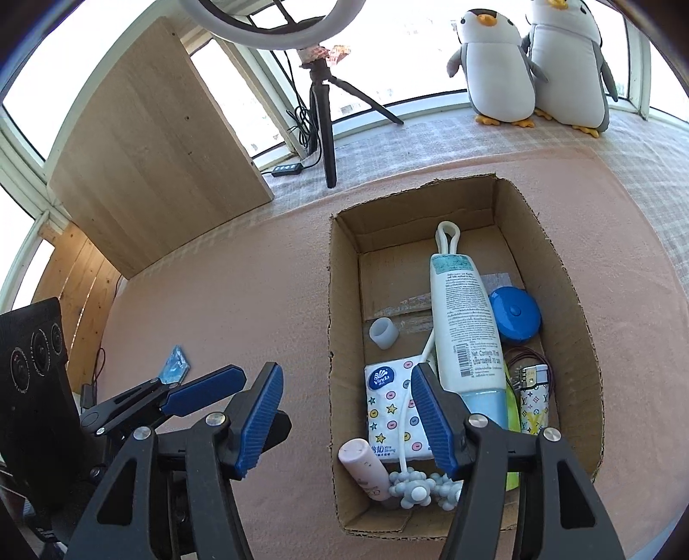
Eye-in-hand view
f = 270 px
<question>which is nearer, the tissue pack at pixel 392,405 or the small white cap at pixel 383,332</question>
<answer>The tissue pack.</answer>
<question>depth of the open cardboard box at pixel 340,302</question>
<answer>The depth is 21.0 centimetres.</answer>
<question>Report the depth value at the wooden board at pixel 151,147.</question>
<answer>31.0 centimetres from the camera.</answer>
<question>What's the depth to the pink tube at pixel 362,468?</question>
<answer>Its depth is about 13.4 centimetres.</answer>
<question>depth from camera for the white looped massager at pixel 414,491</question>
<answer>Its depth is about 11.1 centimetres.</answer>
